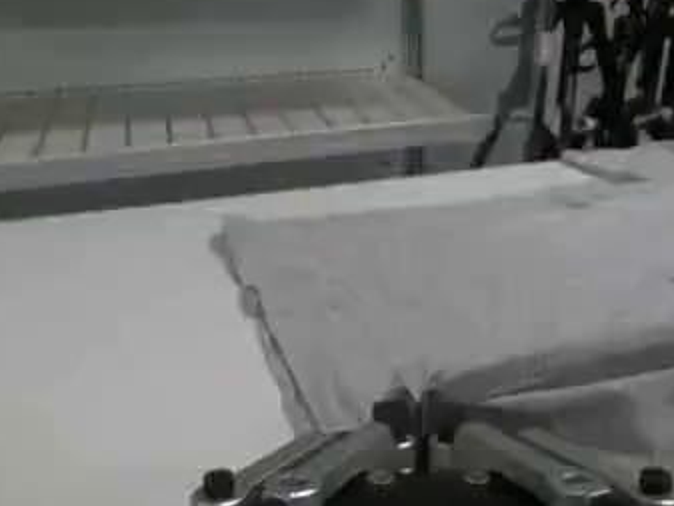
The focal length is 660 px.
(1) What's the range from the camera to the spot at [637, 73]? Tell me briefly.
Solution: Roughly 123.4cm from the viewpoint.
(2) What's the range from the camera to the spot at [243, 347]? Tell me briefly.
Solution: Roughly 36.6cm from the viewpoint.
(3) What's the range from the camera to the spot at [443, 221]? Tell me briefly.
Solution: Roughly 50.9cm from the viewpoint.
